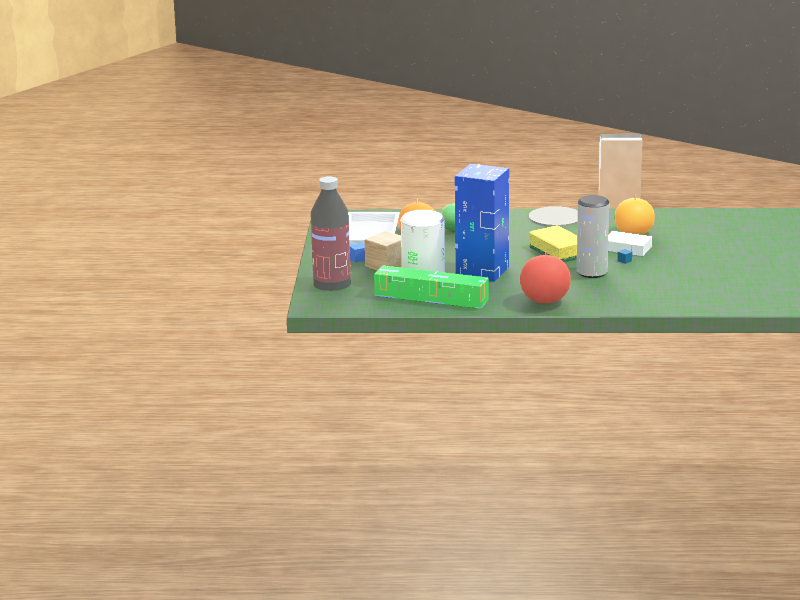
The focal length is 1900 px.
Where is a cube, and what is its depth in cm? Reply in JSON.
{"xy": [383, 250], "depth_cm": 326.5}
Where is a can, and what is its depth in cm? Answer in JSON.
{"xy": [423, 240], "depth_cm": 319.7}
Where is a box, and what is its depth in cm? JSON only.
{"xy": [482, 221], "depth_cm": 320.1}
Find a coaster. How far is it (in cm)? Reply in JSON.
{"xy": [554, 216], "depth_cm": 351.5}
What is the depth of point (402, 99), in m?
6.520
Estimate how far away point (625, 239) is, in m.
3.353
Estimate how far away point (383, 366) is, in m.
4.500
